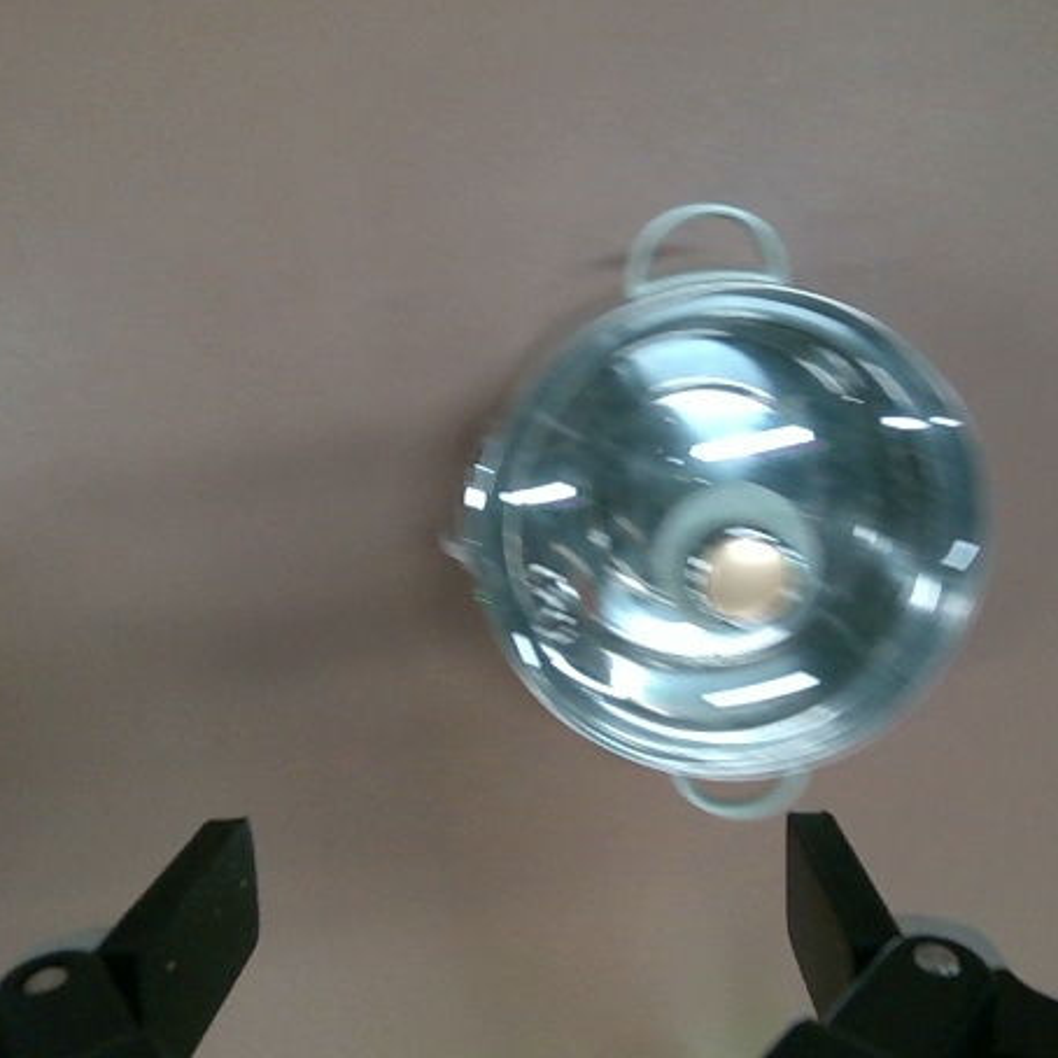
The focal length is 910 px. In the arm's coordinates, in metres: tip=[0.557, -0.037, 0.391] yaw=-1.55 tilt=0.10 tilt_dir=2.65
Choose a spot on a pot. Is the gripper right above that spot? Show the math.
Pot: at (728, 572)
Going straight down, the gripper lands at: (584, 488)
Error right in the picture ≈ 0.065 m
Error up in the picture ≈ -0.016 m
Picture right, in the arm's axes = (cos(yaw), sin(yaw)) = (cos(-1.55), sin(-1.55)) = (0.021, -1.000)
Picture up, in the arm's axes = (-sin(yaw), cos(yaw)) = (1.000, 0.021)
Move = error right × picture right + error up × picture up = 0.065 × (0.021, -1.000) + (-0.016) × (1.000, 0.021) = (-0.015, -0.065) m
Goal = tip + move = (0.557, -0.037) + (-0.015, -0.065) = (0.542, -0.102) m
Length of the move = √((-0.015)² + (-0.065)²) = 0.067 m
Lined up (within 0.02 m)? 0.067 ≥ 0.02, so no
